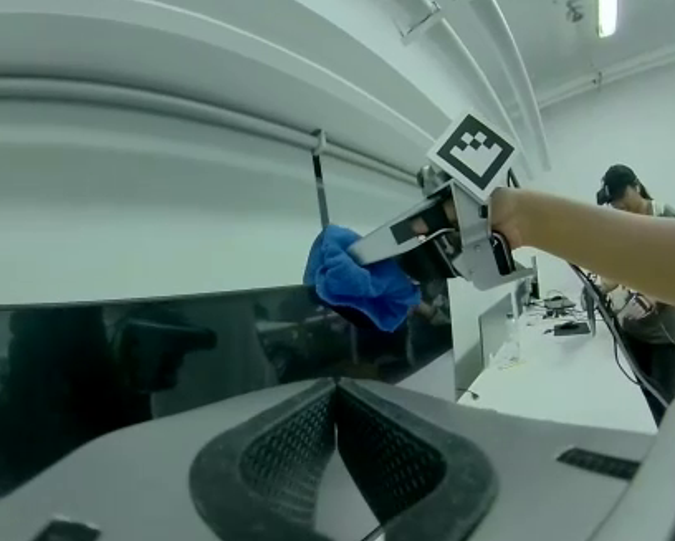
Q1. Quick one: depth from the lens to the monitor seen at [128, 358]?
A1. Approx. 13.5 cm

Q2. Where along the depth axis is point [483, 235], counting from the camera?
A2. Approx. 20.4 cm

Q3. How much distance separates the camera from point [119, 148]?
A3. Approx. 44.2 cm

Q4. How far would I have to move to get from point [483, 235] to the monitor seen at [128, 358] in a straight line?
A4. Approx. 29.4 cm

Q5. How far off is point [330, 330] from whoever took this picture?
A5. Approx. 25.1 cm

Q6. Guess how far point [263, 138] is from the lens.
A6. Approx. 73.0 cm

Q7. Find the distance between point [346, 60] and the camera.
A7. Approx. 72.1 cm

